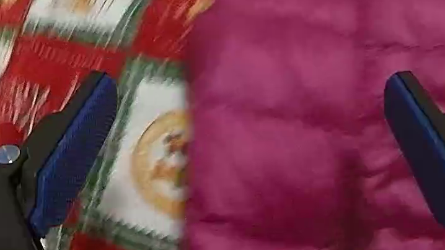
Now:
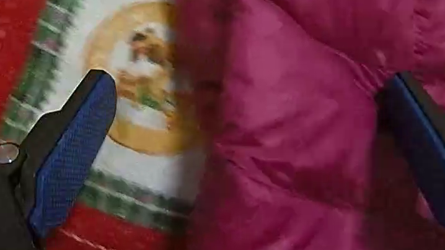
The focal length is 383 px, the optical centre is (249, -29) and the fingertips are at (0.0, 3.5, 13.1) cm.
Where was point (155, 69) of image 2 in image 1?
[184, 160]
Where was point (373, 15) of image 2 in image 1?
[317, 97]
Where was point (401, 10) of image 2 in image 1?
[342, 90]
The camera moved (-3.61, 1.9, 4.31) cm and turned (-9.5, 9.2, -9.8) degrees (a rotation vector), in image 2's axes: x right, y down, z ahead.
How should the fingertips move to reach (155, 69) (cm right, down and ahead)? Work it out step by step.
In image 1: (184, 160)
Lens distortion: too large to triangulate
Estimated depth ≈ 11.4 cm
Right of the camera ≈ -2.9 cm
Down from the camera ≈ 3.1 cm
From the fingertips = (right, down, depth) − fingertips = (-2.9, 3.1, 11.4) − (0.0, 3.5, 13.1) = (-2.9, -0.4, -1.7) cm
Between the fingers? maybe
